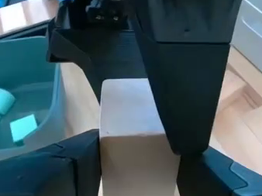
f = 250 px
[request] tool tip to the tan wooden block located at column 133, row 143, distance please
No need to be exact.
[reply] approximately 2 cm
